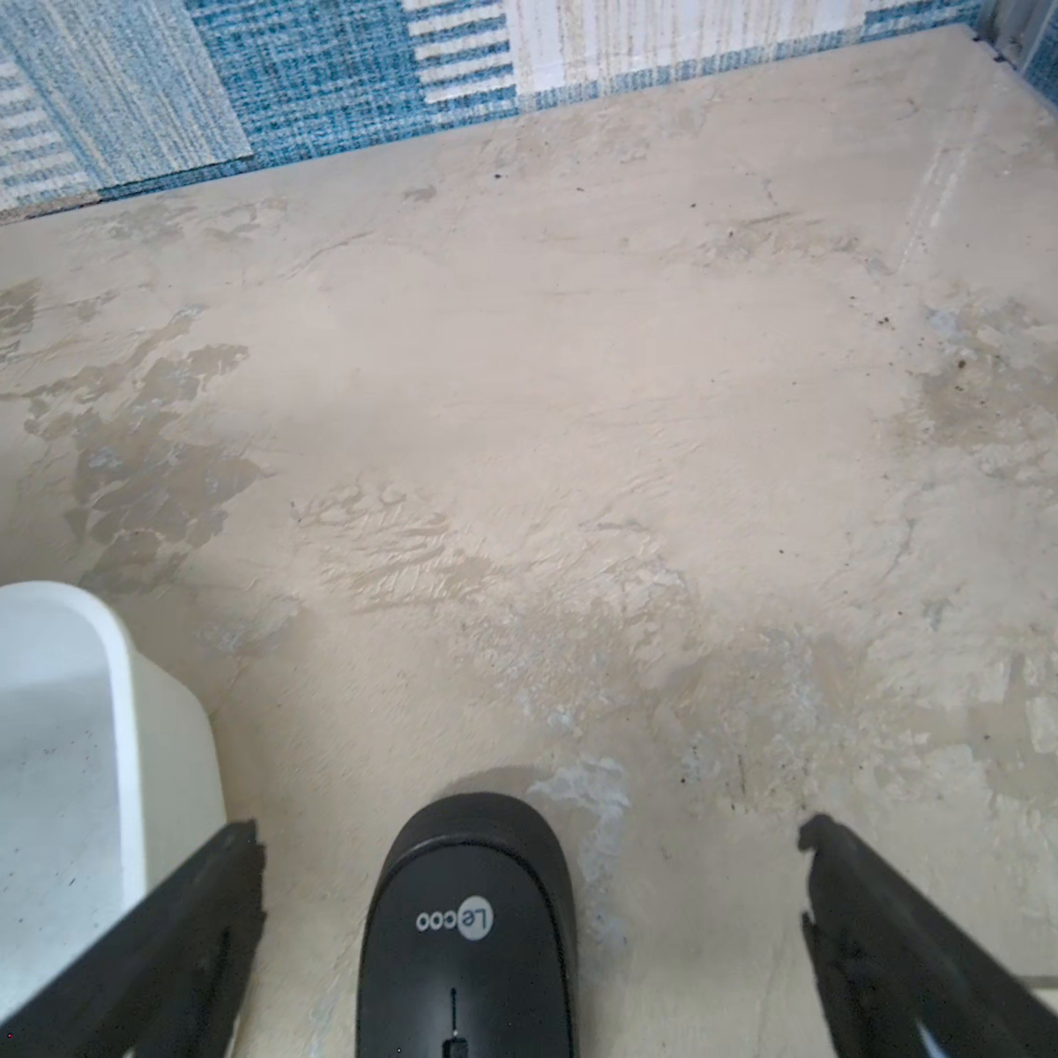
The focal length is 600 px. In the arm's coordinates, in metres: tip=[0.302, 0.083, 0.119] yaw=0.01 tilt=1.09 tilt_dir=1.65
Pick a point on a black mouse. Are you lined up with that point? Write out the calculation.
Black mouse: at (469, 945)
Going straight down, the gripper lands at: (584, 916)
Error right in the picture ≈ -0.028 m
Error up in the picture ≈ -0.008 m
Picture right, in the arm's axes = (cos(yaw), sin(yaw)) = (cos(0.01), sin(0.01)) = (1.000, 0.010)
Picture up, in the arm's axes = (-sin(yaw), cos(yaw)) = (-0.010, 1.000)
Move = error right × picture right + error up × picture up = -0.028 × (1.000, 0.010) + (-0.008) × (-0.010, 1.000) = (-0.028, -0.008) m
Goal = tip + move = (0.302, 0.083) + (-0.028, -0.008) = (0.274, 0.075) m
Length of the move = √((-0.028)² + (-0.008)²) = 0.029 m
Lined up (within 0.02 m)? 0.029 ≥ 0.02, so no
